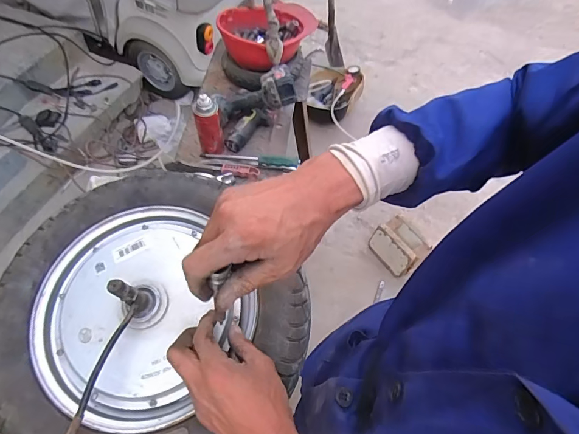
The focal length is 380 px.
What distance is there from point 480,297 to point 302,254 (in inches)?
5.33

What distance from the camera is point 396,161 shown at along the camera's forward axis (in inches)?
13.21

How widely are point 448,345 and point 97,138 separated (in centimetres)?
183.0

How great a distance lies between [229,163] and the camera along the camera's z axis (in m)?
0.970

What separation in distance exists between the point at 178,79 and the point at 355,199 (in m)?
2.089

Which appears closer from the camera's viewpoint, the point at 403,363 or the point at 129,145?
the point at 403,363

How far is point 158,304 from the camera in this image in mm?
446

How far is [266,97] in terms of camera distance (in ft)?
3.273

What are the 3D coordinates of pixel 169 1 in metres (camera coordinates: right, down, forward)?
(-0.525, -0.942, 1.649)

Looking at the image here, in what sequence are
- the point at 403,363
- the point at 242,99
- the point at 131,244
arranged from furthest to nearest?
the point at 242,99 → the point at 131,244 → the point at 403,363

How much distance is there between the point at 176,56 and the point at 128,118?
419 mm

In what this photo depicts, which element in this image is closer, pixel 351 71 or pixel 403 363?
pixel 403 363

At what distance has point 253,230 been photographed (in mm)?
283

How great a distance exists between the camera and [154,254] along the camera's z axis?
19.03 inches

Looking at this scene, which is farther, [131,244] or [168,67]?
[168,67]

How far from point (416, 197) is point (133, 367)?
0.363 metres

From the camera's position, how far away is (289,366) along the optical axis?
17.18 inches

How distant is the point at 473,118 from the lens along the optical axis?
345 mm

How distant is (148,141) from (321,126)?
96.0cm

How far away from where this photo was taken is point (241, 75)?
111.9 cm

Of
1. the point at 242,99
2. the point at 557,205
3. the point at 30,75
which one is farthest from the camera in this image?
the point at 30,75

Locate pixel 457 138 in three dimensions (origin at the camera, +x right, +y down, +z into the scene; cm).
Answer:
(15.0, -7.0, 33.9)

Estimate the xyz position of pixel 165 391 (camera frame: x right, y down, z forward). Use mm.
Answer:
(-139, 195, 421)
